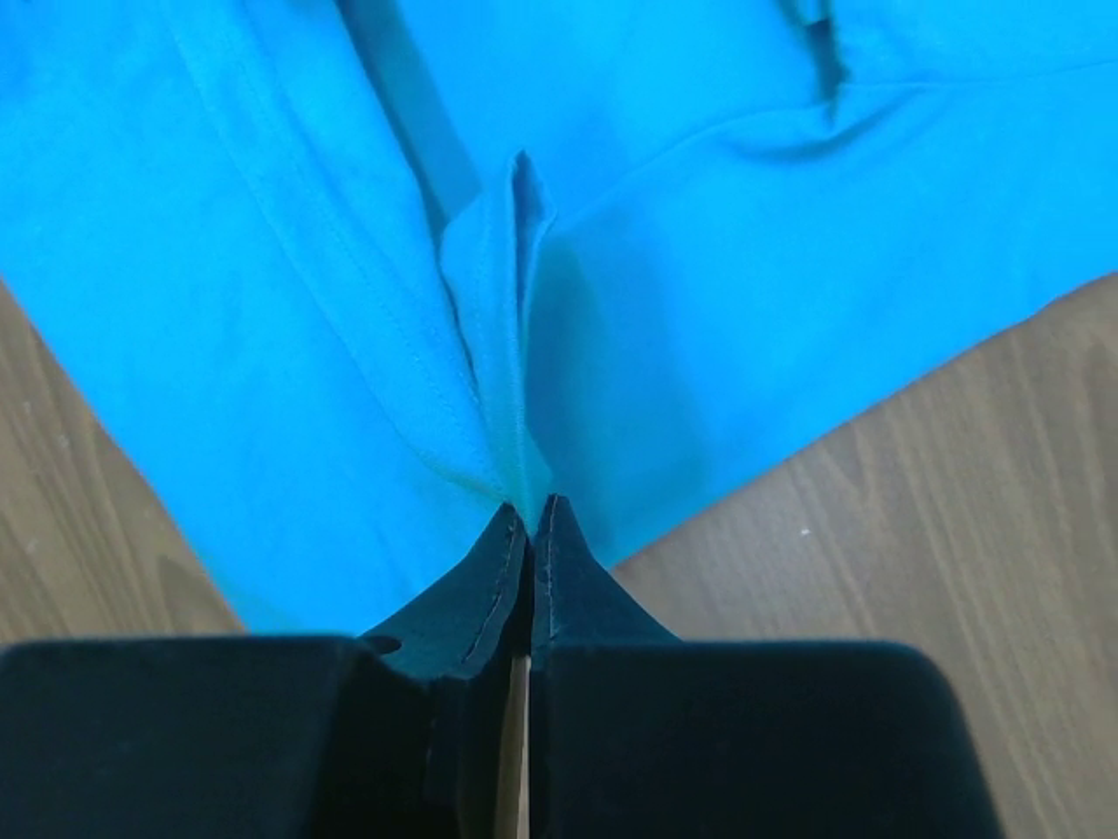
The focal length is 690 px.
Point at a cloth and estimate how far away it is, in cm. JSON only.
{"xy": [355, 322], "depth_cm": 17.6}
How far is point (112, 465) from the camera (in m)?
0.216
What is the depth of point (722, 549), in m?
0.205
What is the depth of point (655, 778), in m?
0.030
